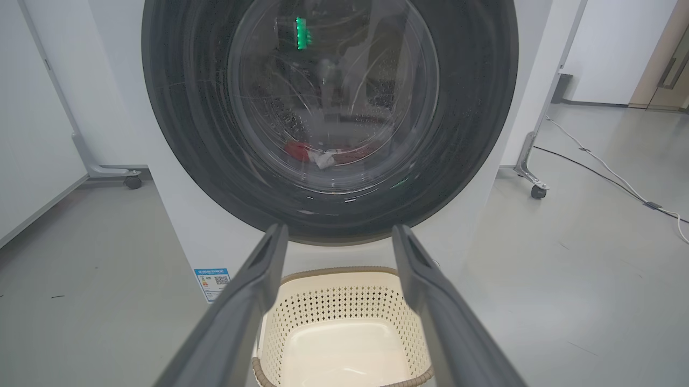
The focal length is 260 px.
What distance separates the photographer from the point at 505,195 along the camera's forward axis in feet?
3.57

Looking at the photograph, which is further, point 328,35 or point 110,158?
point 110,158

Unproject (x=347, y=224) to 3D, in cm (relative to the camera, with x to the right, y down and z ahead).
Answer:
(0.7, 3.1, 42.7)

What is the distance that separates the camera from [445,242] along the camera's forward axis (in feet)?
1.71

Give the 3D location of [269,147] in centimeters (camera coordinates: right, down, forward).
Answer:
(-11.3, -8.9, 39.9)

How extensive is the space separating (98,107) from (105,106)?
0.085 feet

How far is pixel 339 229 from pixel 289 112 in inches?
7.96

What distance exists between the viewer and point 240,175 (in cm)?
38.2

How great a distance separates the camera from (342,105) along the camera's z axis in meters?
0.41

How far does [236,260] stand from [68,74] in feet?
2.97

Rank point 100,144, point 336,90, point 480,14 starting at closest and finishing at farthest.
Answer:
point 480,14 → point 336,90 → point 100,144

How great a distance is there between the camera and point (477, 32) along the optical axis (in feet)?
0.99

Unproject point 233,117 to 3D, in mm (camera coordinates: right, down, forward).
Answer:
(-153, -123, 365)

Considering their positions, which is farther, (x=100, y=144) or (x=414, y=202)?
(x=100, y=144)

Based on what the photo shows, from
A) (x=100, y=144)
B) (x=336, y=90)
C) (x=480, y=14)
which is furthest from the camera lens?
(x=100, y=144)

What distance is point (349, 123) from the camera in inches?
16.98

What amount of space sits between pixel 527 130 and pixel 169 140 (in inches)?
46.35

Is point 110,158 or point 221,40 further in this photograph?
point 110,158

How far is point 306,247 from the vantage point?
0.50 meters

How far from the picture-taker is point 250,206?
1.316 feet

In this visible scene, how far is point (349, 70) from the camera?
1.254ft

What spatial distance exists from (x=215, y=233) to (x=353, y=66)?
36.1 cm

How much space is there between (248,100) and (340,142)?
0.15 metres
